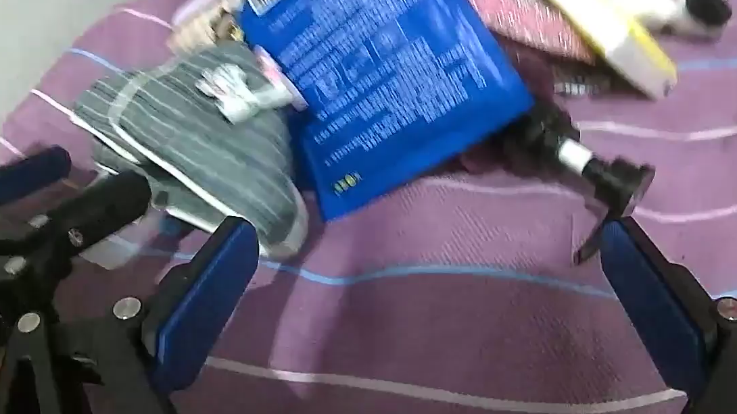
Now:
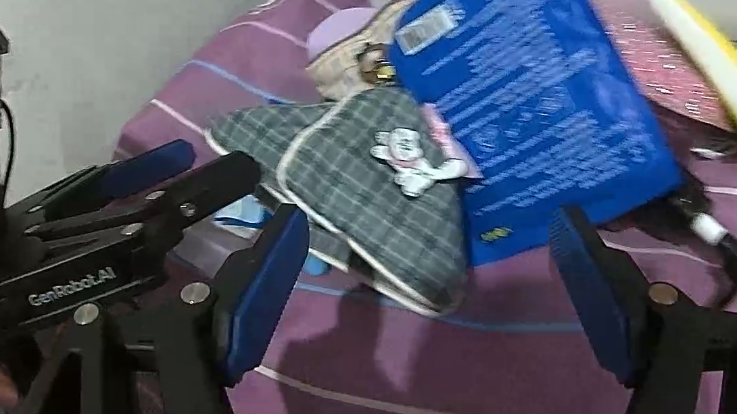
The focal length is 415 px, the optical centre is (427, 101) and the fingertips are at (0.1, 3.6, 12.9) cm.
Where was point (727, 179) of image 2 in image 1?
[599, 117]
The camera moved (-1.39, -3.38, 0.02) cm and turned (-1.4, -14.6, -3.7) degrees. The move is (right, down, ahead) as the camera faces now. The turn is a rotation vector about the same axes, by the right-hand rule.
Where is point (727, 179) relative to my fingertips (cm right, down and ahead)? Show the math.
Match in image 1: (599, 117)
Lens distortion: too large to triangulate
Depth ≈ 15.6 cm
Right of the camera ≈ 14.2 cm
Down from the camera ≈ 3.7 cm
From the fingertips = (right, down, depth) - fingertips = (14.2, 3.7, 15.6) - (0.1, 3.6, 12.9) = (14.1, 0.1, 2.7) cm
Would the fingertips close on that exact spot? no
